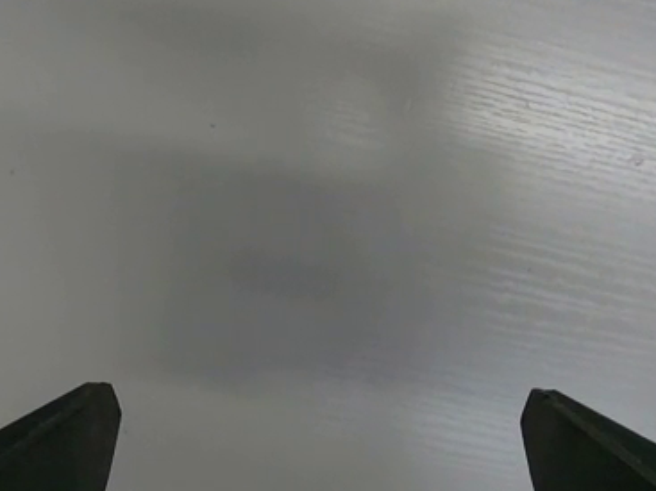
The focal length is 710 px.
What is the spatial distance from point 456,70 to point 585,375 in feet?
0.412

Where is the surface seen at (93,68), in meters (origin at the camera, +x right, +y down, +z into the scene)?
(-0.088, -0.066, 0.268)

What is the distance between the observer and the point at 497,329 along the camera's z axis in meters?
0.270

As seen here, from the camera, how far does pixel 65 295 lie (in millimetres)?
288

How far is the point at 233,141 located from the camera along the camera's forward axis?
0.267 metres

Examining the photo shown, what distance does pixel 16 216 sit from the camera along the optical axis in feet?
0.929

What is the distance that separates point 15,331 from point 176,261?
79mm

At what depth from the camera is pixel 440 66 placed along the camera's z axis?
9.97 inches

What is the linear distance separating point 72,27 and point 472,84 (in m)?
0.148

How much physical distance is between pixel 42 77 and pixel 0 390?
0.441ft

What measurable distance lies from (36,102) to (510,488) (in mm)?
243

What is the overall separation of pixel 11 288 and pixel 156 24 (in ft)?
0.404

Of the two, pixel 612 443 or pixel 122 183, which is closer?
pixel 612 443

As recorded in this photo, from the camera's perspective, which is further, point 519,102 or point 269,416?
point 269,416

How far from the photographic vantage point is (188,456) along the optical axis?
29.7 centimetres

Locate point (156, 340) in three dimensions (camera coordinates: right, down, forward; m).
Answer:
(-0.071, 0.039, 0.287)

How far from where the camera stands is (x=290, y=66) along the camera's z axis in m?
0.259

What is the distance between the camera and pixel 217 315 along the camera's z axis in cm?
28.2

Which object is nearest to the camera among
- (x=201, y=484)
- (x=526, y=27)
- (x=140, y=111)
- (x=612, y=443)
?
(x=612, y=443)

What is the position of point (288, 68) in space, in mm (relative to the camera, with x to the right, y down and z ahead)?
(-14, -63, 259)

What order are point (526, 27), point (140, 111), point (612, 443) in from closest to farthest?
point (612, 443)
point (526, 27)
point (140, 111)

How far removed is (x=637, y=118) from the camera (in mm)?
249
